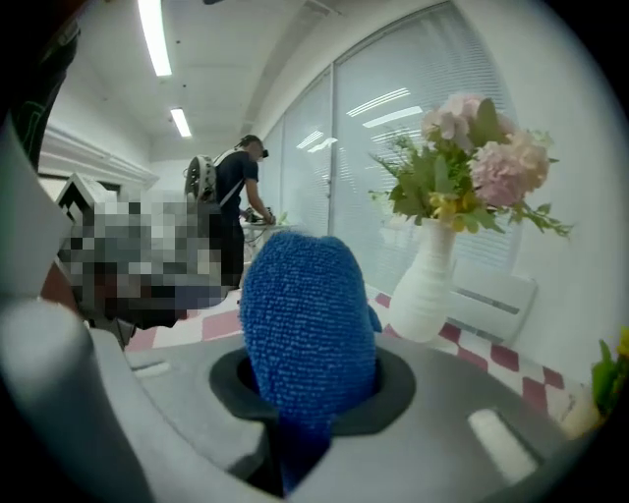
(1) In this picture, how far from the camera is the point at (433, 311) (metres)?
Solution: About 0.173 m from the camera.
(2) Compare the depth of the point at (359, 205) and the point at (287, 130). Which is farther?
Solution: The point at (287, 130), I'd say.
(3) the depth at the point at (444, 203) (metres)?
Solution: Roughly 0.128 m from the viewpoint.
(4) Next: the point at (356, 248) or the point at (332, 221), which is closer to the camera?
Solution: That's the point at (356, 248).
